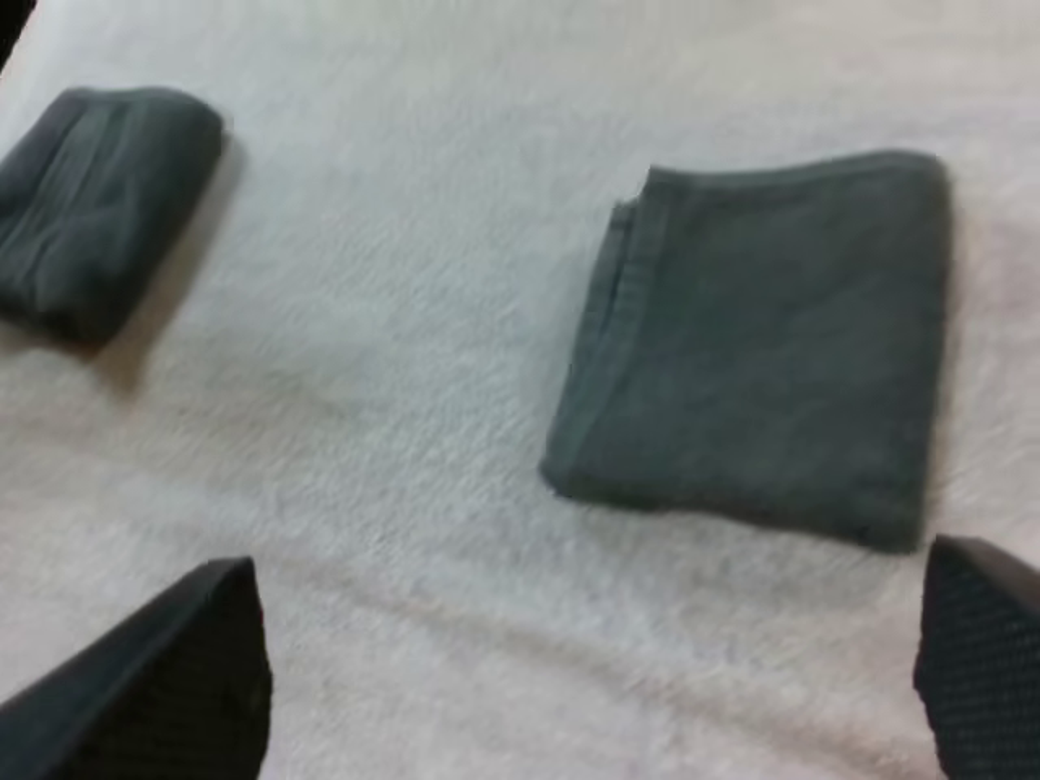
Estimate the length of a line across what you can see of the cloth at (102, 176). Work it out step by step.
Actual size ≈ 15.9 cm
Edge pixels: (16, 320), (156, 88)
Size in the image = √((156 - 16)² + (320 - 88)²) = 271 px
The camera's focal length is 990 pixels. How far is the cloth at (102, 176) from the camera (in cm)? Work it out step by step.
Distance = focal length × actual size / size in the image = 990 × 15.9 / 271 = 58.1 cm
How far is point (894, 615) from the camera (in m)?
0.35
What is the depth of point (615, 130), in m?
0.48
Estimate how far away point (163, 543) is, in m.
0.48
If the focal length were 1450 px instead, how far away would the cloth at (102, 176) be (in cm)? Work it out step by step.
Distance = focal length × actual size / size in the image = 1450 × 15.9 / 271 = 85.1 cm
